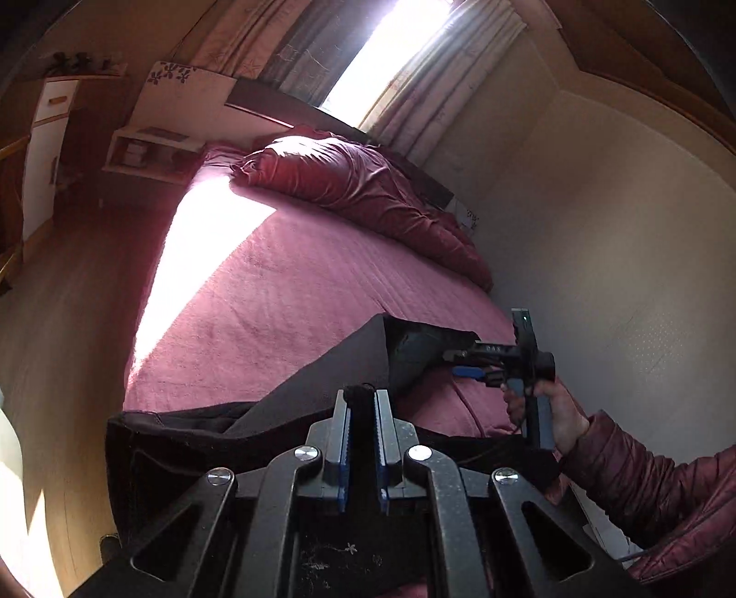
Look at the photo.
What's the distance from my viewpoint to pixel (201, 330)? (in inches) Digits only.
14.2
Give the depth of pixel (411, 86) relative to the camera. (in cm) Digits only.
143.1
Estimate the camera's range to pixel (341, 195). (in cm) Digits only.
108.3
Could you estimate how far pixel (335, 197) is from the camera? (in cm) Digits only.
107.7
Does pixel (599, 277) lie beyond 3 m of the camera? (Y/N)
N.
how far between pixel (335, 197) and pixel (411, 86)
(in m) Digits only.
1.260
